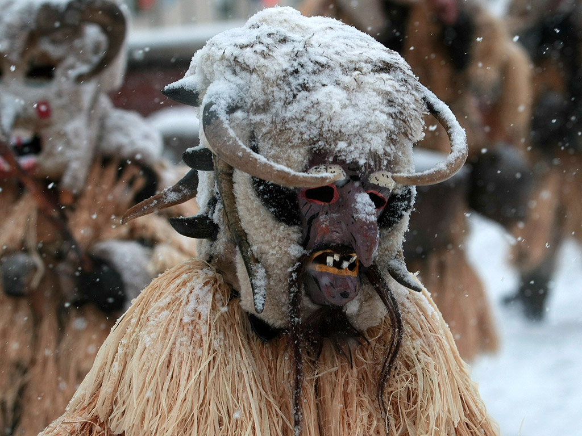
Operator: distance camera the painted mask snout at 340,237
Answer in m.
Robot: around 1.197 metres
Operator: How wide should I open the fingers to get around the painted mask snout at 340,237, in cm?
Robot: around 9.8 centimetres
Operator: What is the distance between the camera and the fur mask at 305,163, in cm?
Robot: around 119.4 centimetres
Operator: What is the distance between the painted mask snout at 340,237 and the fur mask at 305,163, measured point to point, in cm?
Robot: around 10.4 centimetres
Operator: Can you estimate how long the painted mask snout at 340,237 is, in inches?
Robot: around 6.8 inches
